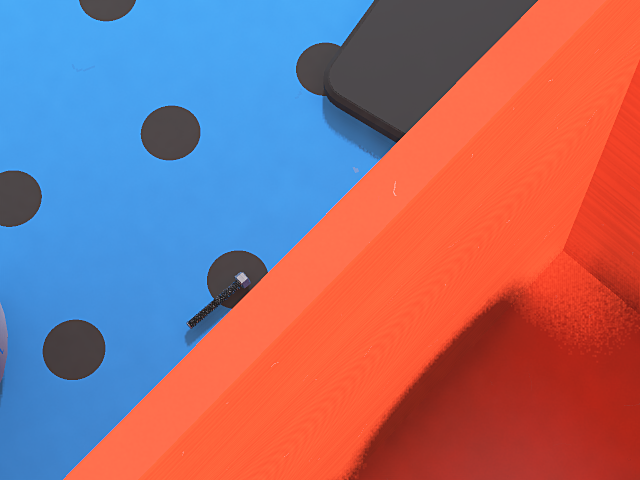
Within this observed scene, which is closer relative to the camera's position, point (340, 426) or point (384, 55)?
point (340, 426)

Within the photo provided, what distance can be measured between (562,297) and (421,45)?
0.332 ft

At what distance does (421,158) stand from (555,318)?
22.7cm

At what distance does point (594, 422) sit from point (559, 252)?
0.190 feet

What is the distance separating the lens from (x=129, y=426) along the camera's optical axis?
29.5 cm

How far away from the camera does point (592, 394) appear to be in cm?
51.9

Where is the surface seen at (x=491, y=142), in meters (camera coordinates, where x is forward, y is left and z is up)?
(0.331, -0.035, 0.020)

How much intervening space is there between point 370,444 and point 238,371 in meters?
0.202

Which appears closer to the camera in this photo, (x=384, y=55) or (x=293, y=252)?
(x=293, y=252)

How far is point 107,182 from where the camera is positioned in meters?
0.548

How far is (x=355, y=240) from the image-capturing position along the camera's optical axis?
12.07 inches

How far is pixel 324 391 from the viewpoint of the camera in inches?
14.74

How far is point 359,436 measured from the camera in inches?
18.30

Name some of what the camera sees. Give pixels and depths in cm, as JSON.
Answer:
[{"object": "bolt", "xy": [219, 300], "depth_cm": 53.0}]

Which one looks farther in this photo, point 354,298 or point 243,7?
point 243,7

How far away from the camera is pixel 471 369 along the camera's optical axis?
0.522m

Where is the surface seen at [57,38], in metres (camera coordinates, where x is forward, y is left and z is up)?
(0.567, 0.093, 0.071)

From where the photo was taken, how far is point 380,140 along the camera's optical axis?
0.553 m
